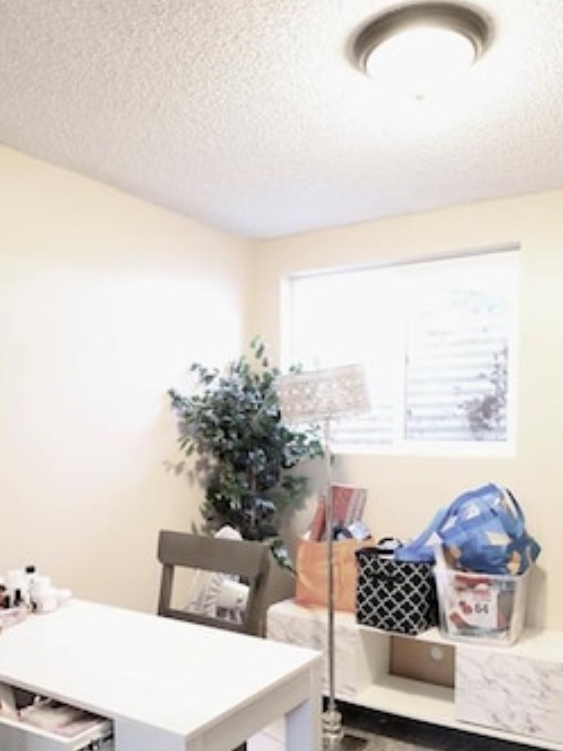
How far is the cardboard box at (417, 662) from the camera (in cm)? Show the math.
Endpoints: (387, 656), (455, 666)
Physical span ≈ 32.3 cm
Span in pixels = √((455 - 387)² + (666 - 656)²) = 69 px
Focal length ≈ 640 px
Depth = focal length · physical span / span in pixels = 640 · 32.3 / 69 = 299.6 cm
